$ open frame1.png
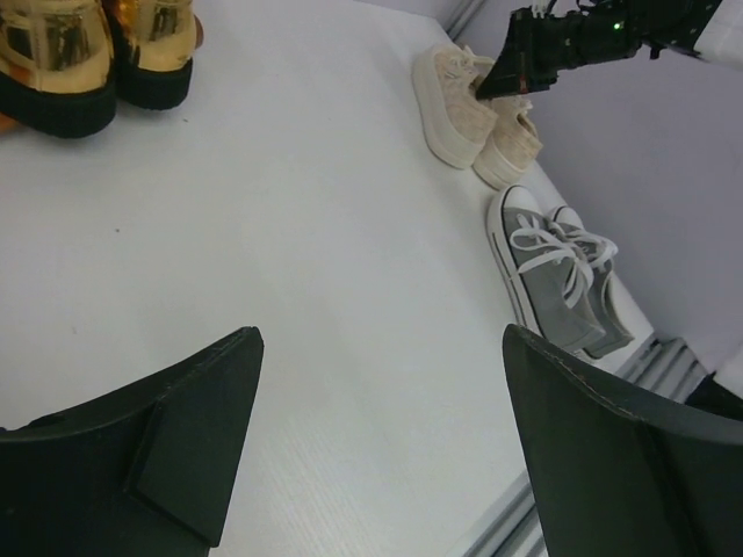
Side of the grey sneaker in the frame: right.
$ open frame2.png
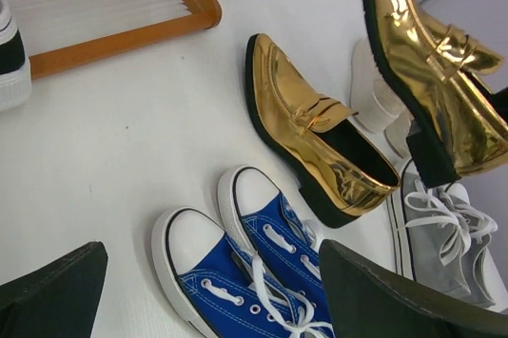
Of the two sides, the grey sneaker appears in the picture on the right.
